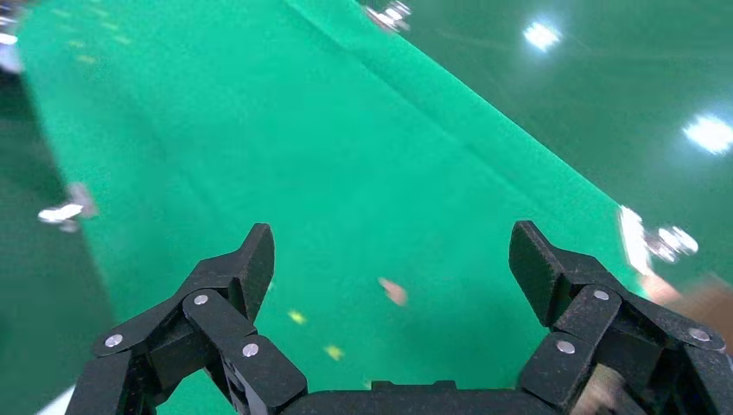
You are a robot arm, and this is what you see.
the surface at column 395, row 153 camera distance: 0.52 m.
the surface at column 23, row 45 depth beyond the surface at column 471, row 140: 0.26 m.
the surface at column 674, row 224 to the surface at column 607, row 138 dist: 0.13 m.
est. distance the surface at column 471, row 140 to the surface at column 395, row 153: 0.10 m.
